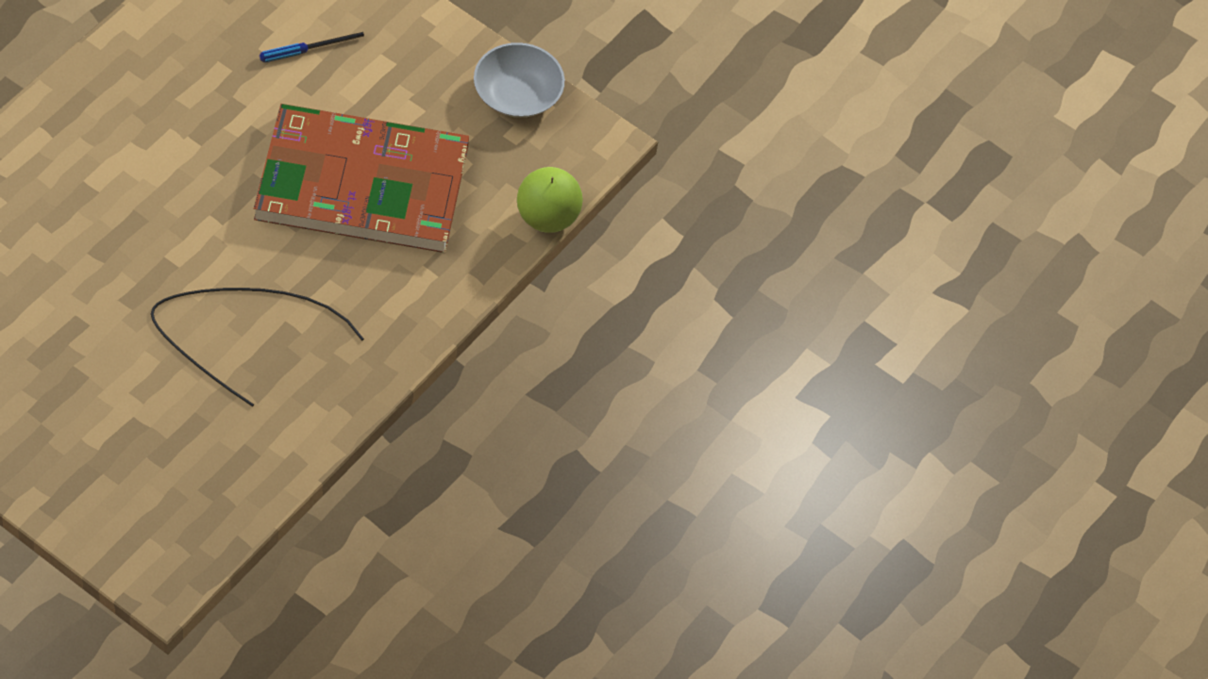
**Question:** What is the depth value of the point at (394, 194)? Roughly is fine.
**Answer:** 3.6 meters

**Question:** Check whether the bowl located at (519, 79) lies at a greater depth than the point at (1192, 455).
**Answer:** No

**Question:** For this image, determine the depth of the book located at (361, 177). Roughly is fine.
**Answer:** 3.6 meters

**Question:** What is the distance between the camera and the screwdriver located at (301, 48)? Roughly is fine.
**Answer:** 3.7 meters

